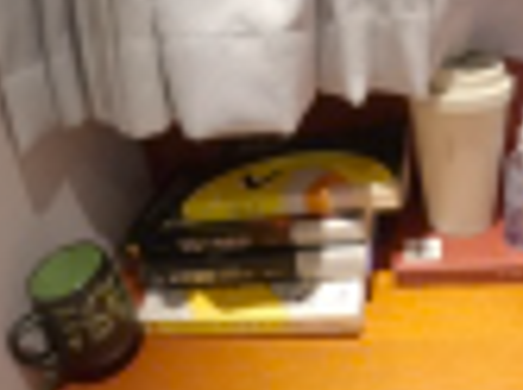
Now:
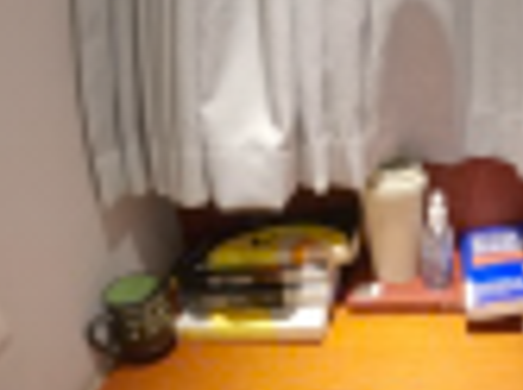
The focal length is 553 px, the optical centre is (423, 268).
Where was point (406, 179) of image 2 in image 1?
[486, 82]
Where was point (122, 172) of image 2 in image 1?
[49, 96]
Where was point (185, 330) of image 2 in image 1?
[153, 322]
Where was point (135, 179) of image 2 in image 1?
[68, 103]
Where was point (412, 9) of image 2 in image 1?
out of view
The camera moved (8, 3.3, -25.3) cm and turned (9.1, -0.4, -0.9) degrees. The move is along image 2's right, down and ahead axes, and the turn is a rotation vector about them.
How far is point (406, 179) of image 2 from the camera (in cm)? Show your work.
Same point in image 1: (486, 82)
Lens distortion: too large to triangulate
Estimated depth: about 70.7 cm
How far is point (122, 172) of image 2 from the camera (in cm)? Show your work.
Same point in image 1: (49, 96)
Lens distortion: too large to triangulate
Estimated depth: about 66.4 cm
